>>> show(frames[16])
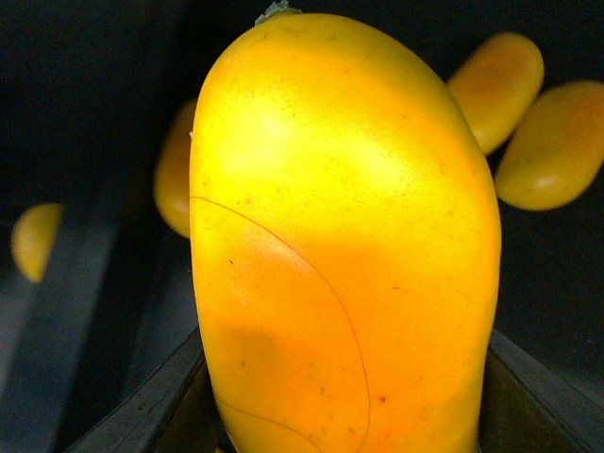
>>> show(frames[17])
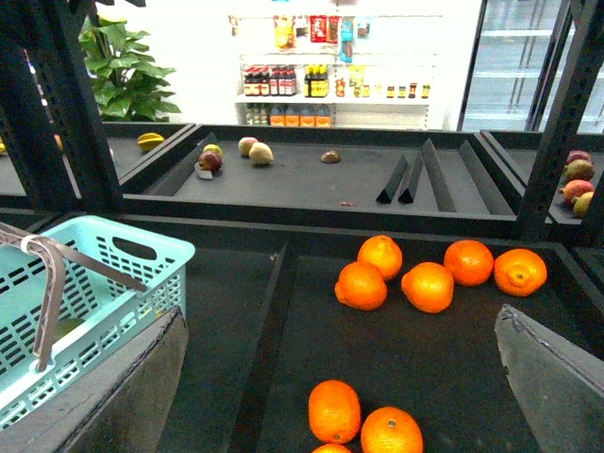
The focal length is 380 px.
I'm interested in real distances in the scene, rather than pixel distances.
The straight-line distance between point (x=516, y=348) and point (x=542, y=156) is 30.9 in.
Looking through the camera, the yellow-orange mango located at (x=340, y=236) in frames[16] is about 2.4 in away.
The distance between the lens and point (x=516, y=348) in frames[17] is 3.5 in.
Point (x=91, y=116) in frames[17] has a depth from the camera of 33.5 in.
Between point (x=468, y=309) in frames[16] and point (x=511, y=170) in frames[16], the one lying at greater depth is point (x=511, y=170) in frames[16].
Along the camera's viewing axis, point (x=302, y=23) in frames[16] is 2.5 in out.
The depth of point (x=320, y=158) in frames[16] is 2.4 in.
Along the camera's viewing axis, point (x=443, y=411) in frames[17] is 20.9 in out.
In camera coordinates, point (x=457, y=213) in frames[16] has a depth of 2.4 in.
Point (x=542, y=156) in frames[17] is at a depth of 28.7 in.
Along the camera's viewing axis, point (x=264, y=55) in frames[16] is 2.5 in out.
